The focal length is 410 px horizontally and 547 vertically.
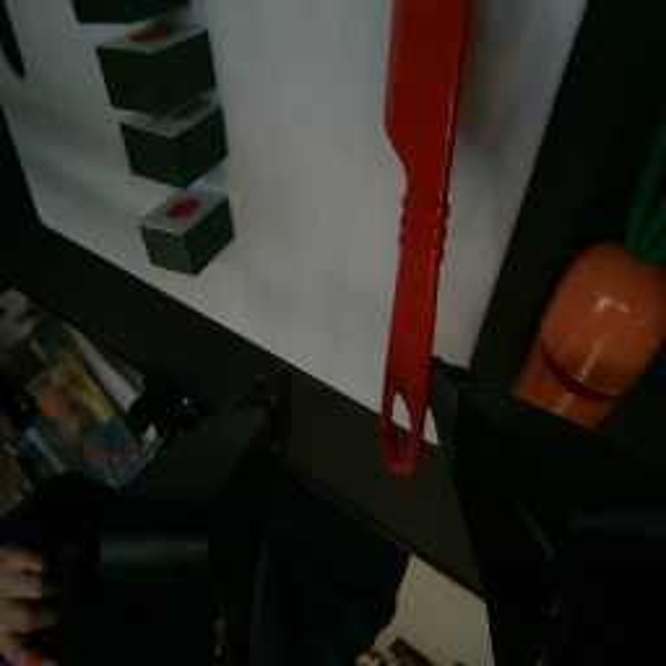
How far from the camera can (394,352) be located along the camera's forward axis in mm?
140

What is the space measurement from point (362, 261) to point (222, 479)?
5.93 inches

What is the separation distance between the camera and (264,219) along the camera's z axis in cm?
23.7

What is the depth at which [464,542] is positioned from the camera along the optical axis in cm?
28.3

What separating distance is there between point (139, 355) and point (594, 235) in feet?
1.189

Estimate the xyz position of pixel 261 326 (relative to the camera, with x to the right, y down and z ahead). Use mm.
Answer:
(-51, -4, 279)

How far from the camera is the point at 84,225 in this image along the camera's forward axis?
32.7cm

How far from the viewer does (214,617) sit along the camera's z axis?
0.241ft

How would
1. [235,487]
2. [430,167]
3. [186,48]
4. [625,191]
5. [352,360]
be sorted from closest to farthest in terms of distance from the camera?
[235,487] < [430,167] < [625,191] < [186,48] < [352,360]

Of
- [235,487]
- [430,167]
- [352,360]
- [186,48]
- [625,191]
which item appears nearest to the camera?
[235,487]

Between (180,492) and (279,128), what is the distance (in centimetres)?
16.4

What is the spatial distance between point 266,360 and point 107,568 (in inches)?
8.82

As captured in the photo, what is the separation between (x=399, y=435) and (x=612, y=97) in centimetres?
17.5

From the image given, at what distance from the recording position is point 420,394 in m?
0.135

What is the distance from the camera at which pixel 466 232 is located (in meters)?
0.186

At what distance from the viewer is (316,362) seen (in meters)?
0.269

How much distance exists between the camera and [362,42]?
0.169m

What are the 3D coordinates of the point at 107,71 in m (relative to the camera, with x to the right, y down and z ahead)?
(-0.109, -0.094, 0.193)

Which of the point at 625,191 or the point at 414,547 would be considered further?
the point at 414,547

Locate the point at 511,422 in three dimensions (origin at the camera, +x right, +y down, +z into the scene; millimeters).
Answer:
(41, 16, 94)

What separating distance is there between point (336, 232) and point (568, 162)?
10.9 centimetres

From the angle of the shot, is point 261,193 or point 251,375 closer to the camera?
point 261,193
